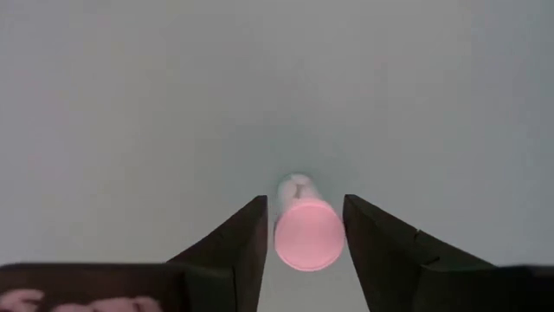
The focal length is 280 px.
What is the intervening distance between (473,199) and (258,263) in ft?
0.470

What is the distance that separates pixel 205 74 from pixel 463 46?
13.7cm

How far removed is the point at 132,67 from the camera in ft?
0.474

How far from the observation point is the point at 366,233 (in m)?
0.084

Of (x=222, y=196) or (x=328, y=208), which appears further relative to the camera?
(x=222, y=196)

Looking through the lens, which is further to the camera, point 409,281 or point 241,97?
point 241,97

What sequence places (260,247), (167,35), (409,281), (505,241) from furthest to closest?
(505,241) → (167,35) → (260,247) → (409,281)

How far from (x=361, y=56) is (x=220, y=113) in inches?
3.17

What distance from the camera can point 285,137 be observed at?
0.153 metres

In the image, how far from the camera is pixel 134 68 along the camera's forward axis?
0.475ft

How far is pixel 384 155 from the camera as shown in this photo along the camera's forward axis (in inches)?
6.14

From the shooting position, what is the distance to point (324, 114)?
151 millimetres

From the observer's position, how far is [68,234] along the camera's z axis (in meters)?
0.159

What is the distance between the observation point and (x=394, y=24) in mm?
145

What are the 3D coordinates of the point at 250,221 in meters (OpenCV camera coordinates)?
(-0.008, 0.018, 0.081)

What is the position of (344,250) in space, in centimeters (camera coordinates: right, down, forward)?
(3.9, 5.4, 16.4)

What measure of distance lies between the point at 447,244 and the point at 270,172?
0.331ft
